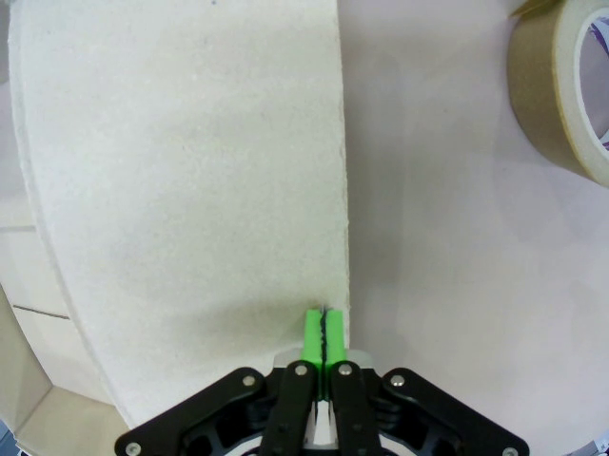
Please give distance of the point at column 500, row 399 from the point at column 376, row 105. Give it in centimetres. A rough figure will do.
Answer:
Estimated: 26 centimetres.
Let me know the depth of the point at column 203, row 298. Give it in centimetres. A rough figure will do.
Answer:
Its depth is about 13 centimetres.
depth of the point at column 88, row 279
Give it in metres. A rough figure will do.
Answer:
It's 0.12 metres away.
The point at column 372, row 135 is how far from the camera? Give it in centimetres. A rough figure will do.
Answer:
17 centimetres, roughly.
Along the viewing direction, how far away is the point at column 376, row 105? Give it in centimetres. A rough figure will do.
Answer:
Roughly 17 centimetres from the viewpoint.
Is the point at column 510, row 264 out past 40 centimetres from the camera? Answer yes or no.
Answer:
no
